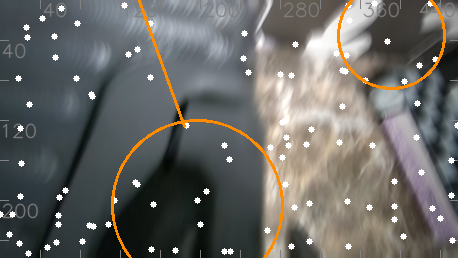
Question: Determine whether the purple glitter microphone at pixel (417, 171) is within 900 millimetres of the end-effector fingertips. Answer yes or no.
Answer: yes

